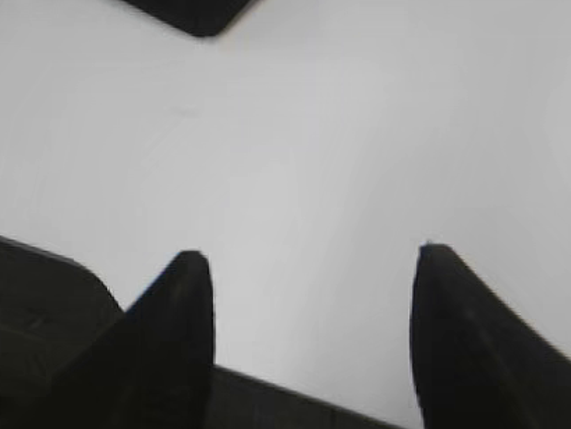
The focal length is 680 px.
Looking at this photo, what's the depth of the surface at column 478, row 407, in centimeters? Roughly 8.6 centimeters.
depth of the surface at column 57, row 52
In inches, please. Roughly 13.2 inches.
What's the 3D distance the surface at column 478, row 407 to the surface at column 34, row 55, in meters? Roughly 0.308 meters.
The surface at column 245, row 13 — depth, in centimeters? Roughly 33.0 centimeters.
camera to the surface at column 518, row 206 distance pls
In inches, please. Roughly 12.0 inches.
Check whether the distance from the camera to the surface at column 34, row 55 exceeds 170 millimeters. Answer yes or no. Yes.
